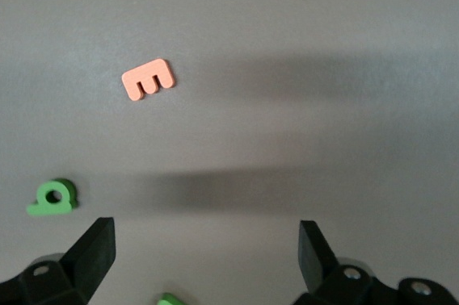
The gripper's remaining advance to be level with the green letter at pixel <53, 198> is 61 mm.
Measured left/right from the fingertips, the green letter at pixel <53, 198> sits 116 mm to the left.
